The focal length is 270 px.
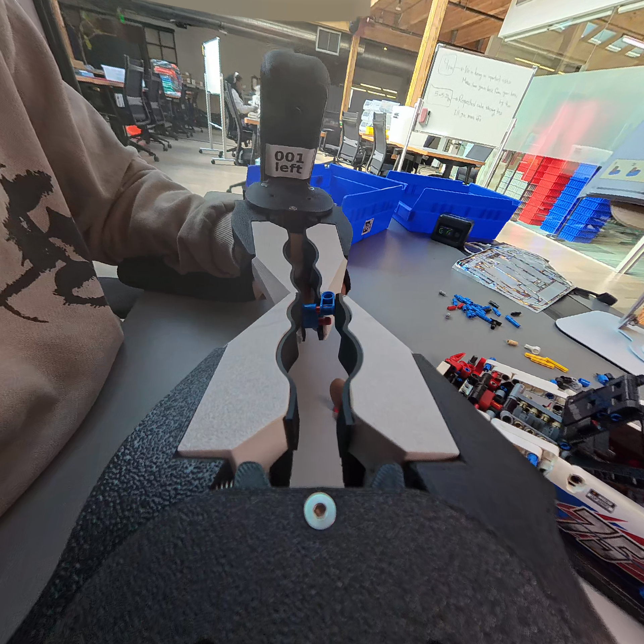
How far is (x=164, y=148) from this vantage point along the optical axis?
416.4 cm

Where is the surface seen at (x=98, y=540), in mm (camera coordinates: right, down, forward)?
(-40, 39, 49)

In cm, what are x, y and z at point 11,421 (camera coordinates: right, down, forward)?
(-17.0, 5.4, 14.8)

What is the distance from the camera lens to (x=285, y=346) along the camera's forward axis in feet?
0.32

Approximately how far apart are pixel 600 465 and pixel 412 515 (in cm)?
19.4

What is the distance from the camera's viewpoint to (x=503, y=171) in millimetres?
4722

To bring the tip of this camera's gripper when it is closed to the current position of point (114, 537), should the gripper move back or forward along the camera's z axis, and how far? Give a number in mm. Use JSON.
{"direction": "back", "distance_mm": 103}

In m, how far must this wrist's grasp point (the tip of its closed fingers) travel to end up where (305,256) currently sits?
0.06

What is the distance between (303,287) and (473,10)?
7.85 meters

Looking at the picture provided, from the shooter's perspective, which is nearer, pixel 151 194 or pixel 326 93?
pixel 326 93

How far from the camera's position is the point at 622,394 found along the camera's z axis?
164 mm

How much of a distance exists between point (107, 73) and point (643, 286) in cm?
637.6

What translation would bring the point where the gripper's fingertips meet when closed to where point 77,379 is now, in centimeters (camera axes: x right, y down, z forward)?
(-17.2, 5.5, 3.8)

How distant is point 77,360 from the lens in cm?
19.5

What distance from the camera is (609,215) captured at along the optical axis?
3940 mm

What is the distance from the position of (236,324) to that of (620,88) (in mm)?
5432

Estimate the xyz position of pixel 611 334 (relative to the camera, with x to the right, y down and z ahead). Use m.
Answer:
(0.427, 0.018, 0.399)

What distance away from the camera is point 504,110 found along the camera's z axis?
2.51 meters

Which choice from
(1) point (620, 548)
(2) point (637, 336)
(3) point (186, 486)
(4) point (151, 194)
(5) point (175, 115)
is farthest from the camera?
(5) point (175, 115)

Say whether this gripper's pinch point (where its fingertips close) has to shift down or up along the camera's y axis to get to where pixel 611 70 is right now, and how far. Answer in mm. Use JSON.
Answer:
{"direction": "up", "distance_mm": 3046}

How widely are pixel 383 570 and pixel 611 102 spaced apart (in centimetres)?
550.6

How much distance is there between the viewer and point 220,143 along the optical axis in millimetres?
4865

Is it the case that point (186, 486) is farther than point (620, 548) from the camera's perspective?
No

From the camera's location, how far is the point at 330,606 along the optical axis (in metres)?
0.04

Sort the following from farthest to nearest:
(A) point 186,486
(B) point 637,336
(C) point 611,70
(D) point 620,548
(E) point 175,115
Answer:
(E) point 175,115 → (C) point 611,70 → (B) point 637,336 → (D) point 620,548 → (A) point 186,486

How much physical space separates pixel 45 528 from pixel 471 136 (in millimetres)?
3525

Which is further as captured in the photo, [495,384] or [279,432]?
[495,384]
